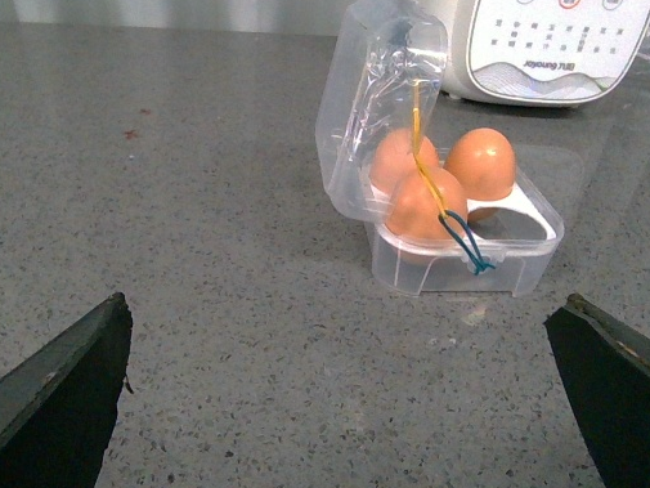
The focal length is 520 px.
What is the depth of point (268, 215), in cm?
32.4
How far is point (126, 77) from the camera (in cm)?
53.9
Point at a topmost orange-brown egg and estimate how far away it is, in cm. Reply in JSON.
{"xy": [482, 157], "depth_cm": 28.8}
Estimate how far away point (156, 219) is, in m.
0.317
